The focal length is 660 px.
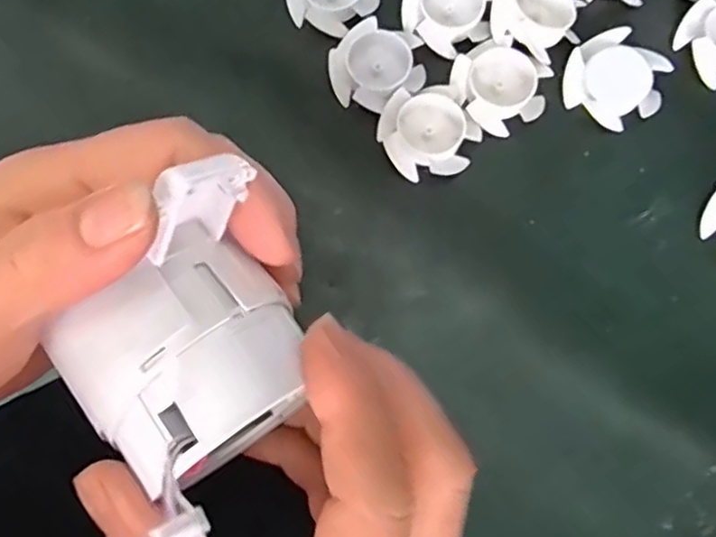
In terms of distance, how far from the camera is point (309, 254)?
273 mm

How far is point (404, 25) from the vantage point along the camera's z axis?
0.29m

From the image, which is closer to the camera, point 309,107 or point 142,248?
point 142,248

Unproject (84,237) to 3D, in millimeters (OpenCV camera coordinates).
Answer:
(-55, -6, 131)

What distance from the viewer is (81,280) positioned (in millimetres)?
135

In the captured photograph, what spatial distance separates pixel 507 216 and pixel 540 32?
0.264ft

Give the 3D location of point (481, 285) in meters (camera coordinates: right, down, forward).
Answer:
(0.049, 0.006, 0.271)

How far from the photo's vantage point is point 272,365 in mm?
163

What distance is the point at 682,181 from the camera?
28.5 cm

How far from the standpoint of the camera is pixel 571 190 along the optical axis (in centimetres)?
28.5

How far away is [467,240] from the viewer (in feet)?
0.91

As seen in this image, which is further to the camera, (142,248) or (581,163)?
(581,163)

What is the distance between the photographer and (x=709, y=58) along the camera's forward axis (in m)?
0.29

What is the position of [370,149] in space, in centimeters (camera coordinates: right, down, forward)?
(0.5, -5.1, 28.3)

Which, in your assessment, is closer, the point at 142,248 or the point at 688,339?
the point at 142,248

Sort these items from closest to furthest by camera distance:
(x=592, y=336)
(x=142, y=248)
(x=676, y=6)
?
1. (x=142, y=248)
2. (x=592, y=336)
3. (x=676, y=6)

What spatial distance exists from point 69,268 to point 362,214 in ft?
0.52

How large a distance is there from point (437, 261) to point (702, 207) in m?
0.11

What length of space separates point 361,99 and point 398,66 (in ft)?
0.08

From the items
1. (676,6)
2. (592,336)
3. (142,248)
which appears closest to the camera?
(142,248)

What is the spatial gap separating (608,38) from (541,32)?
29mm

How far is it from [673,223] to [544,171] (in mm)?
55

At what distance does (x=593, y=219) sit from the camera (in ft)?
0.93
